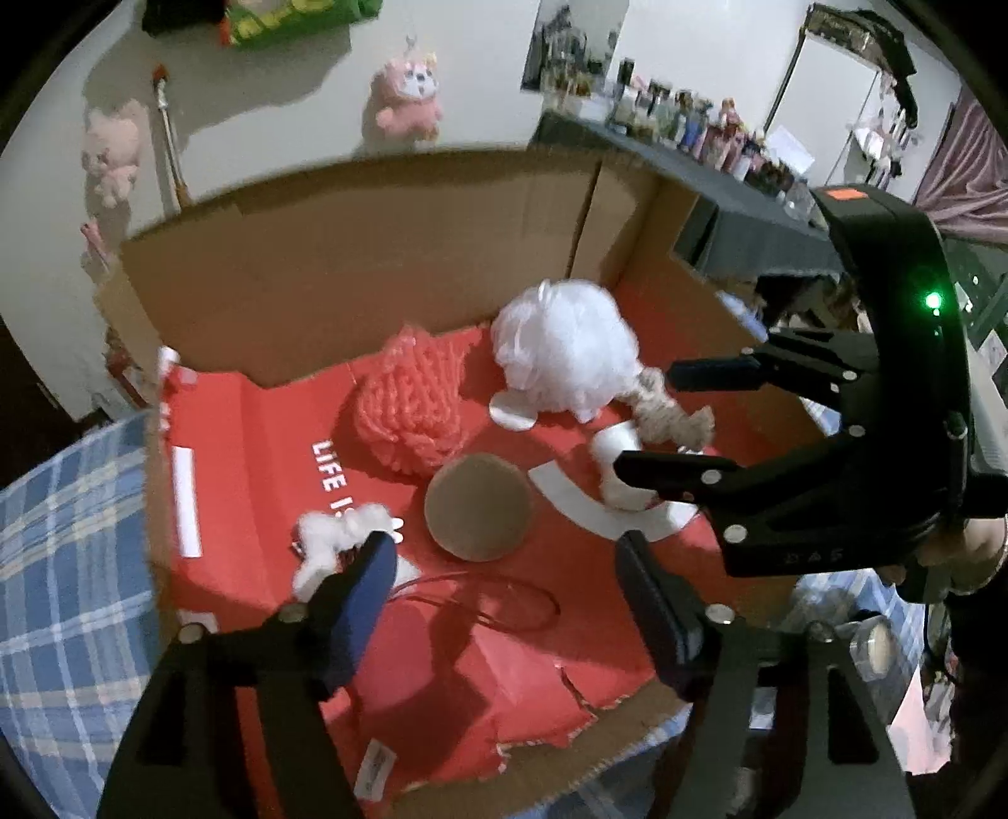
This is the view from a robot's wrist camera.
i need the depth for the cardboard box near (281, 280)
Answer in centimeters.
17.1 centimeters
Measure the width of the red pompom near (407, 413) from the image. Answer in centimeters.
5.3 centimeters
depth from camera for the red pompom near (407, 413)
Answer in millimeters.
180 millimeters
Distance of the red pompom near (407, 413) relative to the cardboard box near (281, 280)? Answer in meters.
0.105 meters
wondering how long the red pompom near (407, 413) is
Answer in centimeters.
7.5 centimeters
